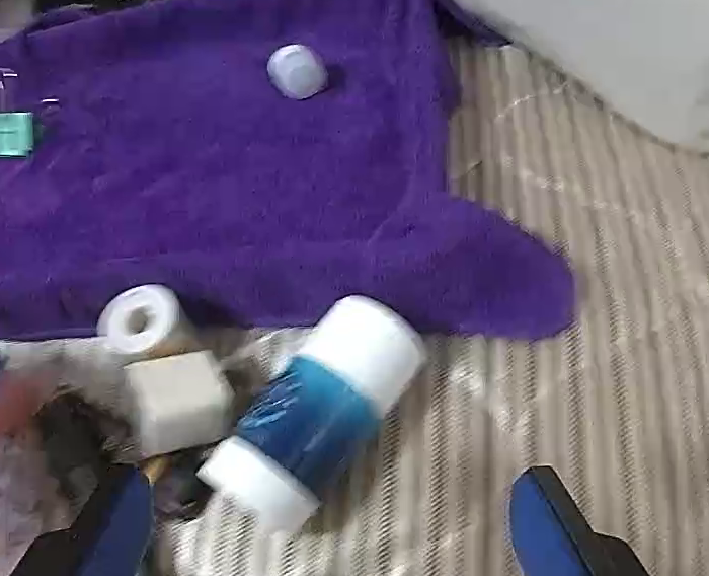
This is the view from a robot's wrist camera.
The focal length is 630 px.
Which one is farther, camera-wise: point (436,465) or point (96,209)?
Depth comparison of point (436,465) and point (96,209): the farther is point (96,209).
Which one is farther, camera-wise: point (396,354) or point (664,37)?
Depth comparison of point (396,354) and point (664,37): the farther is point (664,37).
Which one is farther, camera-wise: point (488,572) or point (38,385)?
Depth comparison of point (488,572) and point (38,385): the farther is point (38,385).
How far back from the lens is point (696,385) in centimeters?
The estimated depth of point (696,385) from the camera is 20.0 cm.
Can you measure point (38,385) to point (396,354) in centimeters?
The distance from point (38,385) to point (396,354) is 15.6 cm.
How far apart, point to point, are point (96,209) and point (696,385) in centimeters?
The Euclidean distance from point (96,209) to point (696,385) measures 27.7 cm.
What is the distance between point (488,572) and point (436,465), measured point to point in centimeters?
In the real scene, point (488,572) and point (436,465) are separated by 4.0 cm, point to point.
